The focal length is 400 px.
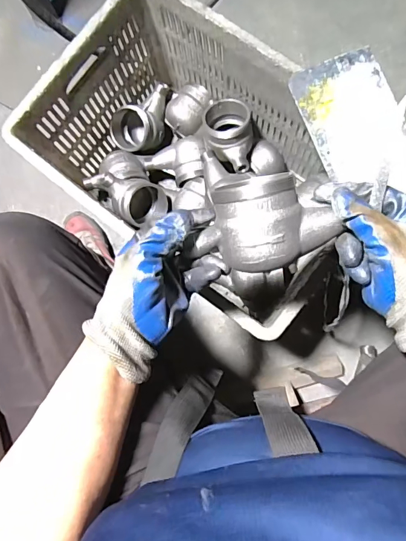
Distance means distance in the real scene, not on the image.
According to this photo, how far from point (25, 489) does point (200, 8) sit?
0.597m

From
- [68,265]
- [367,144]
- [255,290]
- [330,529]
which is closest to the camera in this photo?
[330,529]

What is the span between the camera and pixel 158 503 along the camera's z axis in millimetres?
220

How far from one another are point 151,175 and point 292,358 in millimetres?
429

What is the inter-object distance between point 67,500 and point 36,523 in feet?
0.075

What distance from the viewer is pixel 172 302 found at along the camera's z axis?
36.7 cm

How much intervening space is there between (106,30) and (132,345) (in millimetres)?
490

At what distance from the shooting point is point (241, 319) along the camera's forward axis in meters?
0.501

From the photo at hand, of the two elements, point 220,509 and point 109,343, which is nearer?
point 220,509

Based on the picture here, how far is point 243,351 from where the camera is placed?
757 mm

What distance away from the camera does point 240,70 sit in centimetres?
60.5

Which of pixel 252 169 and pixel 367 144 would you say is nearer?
pixel 367 144

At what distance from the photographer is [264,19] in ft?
2.687

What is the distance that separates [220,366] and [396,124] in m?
0.488

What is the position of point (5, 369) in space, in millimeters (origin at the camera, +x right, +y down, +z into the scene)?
(-171, 86, 348)

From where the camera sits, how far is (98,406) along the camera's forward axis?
0.315 metres

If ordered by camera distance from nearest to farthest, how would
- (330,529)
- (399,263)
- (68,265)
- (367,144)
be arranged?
(330,529), (399,263), (68,265), (367,144)

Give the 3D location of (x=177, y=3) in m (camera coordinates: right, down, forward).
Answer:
(-0.036, -0.375, 0.564)

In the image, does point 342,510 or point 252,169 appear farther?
point 252,169

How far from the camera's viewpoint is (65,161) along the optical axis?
701 millimetres

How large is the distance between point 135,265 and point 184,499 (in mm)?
178

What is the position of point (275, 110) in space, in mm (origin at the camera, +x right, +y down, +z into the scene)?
(116, -256, 641)

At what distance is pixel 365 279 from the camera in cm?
34.7
